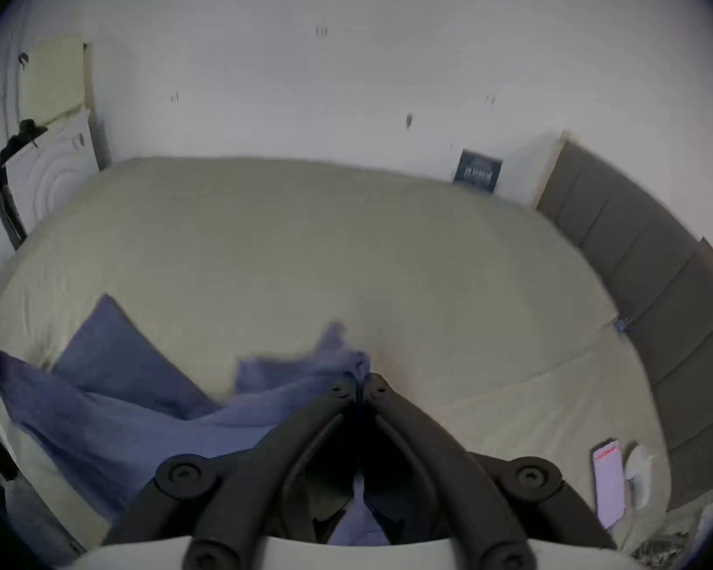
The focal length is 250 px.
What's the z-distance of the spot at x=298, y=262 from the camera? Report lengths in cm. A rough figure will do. 48
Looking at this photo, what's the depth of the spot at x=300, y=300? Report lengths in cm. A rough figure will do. 41
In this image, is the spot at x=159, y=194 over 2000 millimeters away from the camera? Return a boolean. False
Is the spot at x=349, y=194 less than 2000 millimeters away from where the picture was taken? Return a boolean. True
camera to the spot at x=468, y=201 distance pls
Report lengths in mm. 803
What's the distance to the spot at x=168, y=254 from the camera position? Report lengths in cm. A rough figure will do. 44
